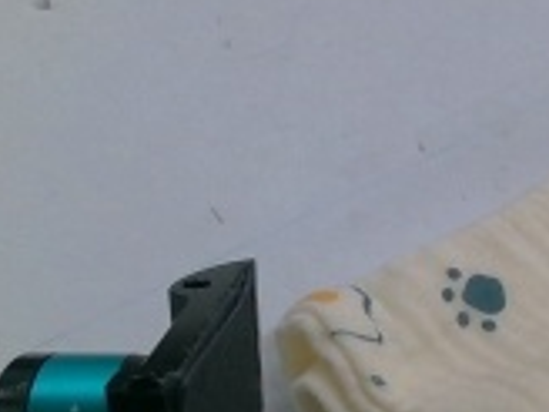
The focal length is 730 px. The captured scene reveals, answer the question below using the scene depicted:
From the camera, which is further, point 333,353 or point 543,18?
point 543,18

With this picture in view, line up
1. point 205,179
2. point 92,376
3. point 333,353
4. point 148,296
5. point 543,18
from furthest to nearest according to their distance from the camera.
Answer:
point 543,18 > point 205,179 > point 148,296 > point 333,353 > point 92,376

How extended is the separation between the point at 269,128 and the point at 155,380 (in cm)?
15.2

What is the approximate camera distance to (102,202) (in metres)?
0.196

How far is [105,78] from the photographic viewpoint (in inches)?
8.95

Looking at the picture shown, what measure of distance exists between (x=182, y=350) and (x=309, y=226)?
4.66 inches

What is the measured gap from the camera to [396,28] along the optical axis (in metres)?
0.257

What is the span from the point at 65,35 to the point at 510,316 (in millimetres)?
163

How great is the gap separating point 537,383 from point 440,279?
0.034m

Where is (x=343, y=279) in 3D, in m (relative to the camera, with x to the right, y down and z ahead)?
(0.018, 0.019, 0.183)

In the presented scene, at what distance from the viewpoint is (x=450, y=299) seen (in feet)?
0.507

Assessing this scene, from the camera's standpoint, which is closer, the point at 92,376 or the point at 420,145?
the point at 92,376

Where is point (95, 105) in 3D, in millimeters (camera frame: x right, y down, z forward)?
(-50, -28, 220)

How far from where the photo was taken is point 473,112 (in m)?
0.230

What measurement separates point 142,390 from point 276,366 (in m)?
0.096

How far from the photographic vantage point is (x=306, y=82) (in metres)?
0.234

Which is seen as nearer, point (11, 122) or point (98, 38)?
point (11, 122)

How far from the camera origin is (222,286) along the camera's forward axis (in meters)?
0.095

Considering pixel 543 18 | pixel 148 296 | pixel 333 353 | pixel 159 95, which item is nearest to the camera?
pixel 333 353

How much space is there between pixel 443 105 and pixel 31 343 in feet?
0.460

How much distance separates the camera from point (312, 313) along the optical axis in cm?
14.4

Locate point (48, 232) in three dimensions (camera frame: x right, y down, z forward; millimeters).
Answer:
(-54, 7, 188)

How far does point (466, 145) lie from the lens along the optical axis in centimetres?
22.0
